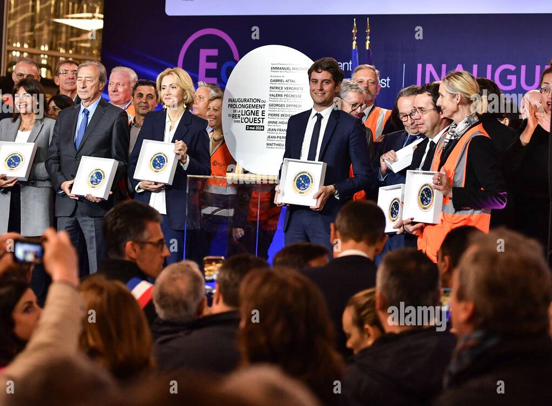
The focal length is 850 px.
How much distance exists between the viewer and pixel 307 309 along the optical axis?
6.98 feet

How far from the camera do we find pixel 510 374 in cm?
186

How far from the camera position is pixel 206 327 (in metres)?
2.73

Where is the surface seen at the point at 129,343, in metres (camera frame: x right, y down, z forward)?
(-0.39, 0.38, 2.29)

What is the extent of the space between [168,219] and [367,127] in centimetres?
182

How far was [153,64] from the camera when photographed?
26.2 feet

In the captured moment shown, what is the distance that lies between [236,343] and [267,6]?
5.41m

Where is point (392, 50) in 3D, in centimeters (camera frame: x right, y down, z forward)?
(98, -128, 720)

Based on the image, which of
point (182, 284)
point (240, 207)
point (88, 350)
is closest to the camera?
point (88, 350)

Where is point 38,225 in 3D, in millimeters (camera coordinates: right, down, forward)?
(-1769, 170, 6316)

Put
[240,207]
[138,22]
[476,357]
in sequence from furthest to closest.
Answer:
[138,22]
[240,207]
[476,357]

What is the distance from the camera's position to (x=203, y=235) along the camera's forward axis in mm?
5702

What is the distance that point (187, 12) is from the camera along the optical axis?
7853mm

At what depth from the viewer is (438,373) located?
2358 mm

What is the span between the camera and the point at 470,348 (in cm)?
191

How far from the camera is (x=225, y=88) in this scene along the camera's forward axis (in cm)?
765

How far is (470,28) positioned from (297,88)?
1514 millimetres

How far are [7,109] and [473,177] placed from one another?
12.1ft

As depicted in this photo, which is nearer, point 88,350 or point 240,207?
point 88,350

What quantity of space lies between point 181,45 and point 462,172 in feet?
11.7

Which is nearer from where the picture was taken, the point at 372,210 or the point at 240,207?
the point at 372,210

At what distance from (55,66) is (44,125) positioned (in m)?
5.03

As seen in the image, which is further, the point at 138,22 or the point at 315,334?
the point at 138,22
